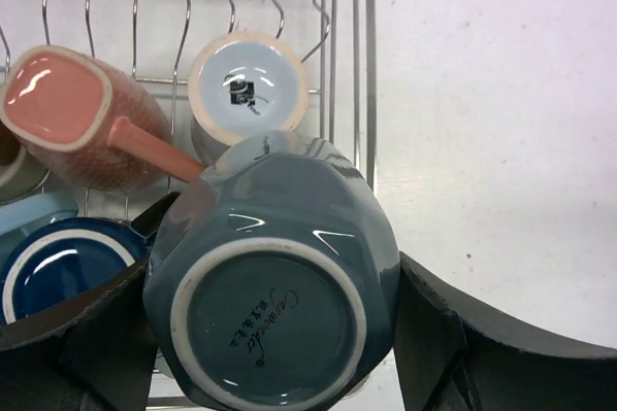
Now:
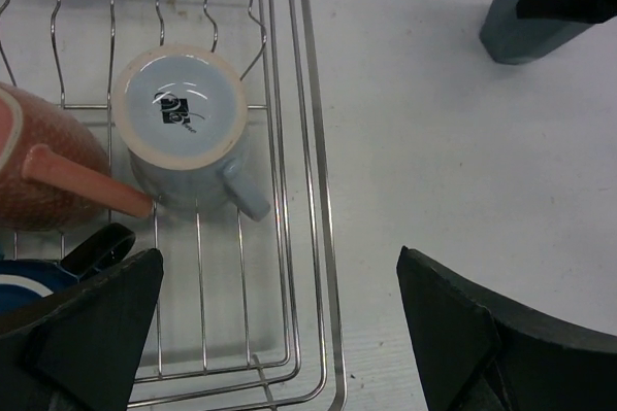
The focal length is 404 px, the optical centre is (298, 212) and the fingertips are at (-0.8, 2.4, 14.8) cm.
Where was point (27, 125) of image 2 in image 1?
[114, 99]
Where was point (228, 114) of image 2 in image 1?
[291, 101]
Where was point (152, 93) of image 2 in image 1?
[223, 75]
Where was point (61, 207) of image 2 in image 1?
[131, 172]
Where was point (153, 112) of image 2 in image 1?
[222, 93]
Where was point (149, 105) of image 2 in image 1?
[219, 87]
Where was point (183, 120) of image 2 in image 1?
[248, 102]
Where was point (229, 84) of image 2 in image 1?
[295, 73]
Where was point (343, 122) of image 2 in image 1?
[392, 110]
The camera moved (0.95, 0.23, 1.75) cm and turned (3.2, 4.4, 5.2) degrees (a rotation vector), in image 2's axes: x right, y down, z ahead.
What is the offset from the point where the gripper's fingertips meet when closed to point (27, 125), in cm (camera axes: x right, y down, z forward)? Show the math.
In image 1: (114, 99)
Lens distortion: small
Without the rotation = (114, 99) rotated by (-3.2, -4.4, -5.2) degrees = (69, 138)
Disparity in x = 69 - 27 = 42 px
Pixels from centre = 69 - 298 = -229 px
Depth = (focal length * move right - pixels from centre * move ahead) / disparity = (404 * 0.95 - (-229) * 1.75) / 42 = (383.8 - (-400.75)) / 42 = 784.55 / 42 = 18.7 cm
Right of the camera: about -12.8 cm
Down from the camera: about -4.1 cm
From the fingertips = (right, down, depth) - fingertips = (-12.8, -4.1, 18.7) - (-0.8, 2.4, 14.8) = (-12.0, -6.5, 3.9) cm
Between the fingers? no
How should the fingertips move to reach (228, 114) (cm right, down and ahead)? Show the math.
In image 1: (291, 101)
Lens distortion: small
Without the rotation = (291, 101) rotated by (-3.2, -4.4, -5.2) degrees = (251, 127)
Disparity in x = 251 - 228 = 23 px
Pixels from centre = 251 - 298 = -47 px
Depth = (focal length * move right - pixels from centre * move ahead) / disparity = (404 * 0.95 - (-47) * 1.75) / 23 = (383.8 - (-82.25)) / 23 = 466.05 / 23 = 20.3 cm
Right of the camera = (x - centre x) * depth / focal length = (228 - 298) * 20.3 / 404 = -3.5 cm
Down from the camera = (y - centre y) * depth / focal length = (114 - 212) * 20.3 / 404 = -4.9 cm
From the fingertips = (right, down, depth) - fingertips = (-3.5, -4.9, 20.3) - (-0.8, 2.4, 14.8) = (-2.7, -7.3, 5.5) cm
Between the fingers? no
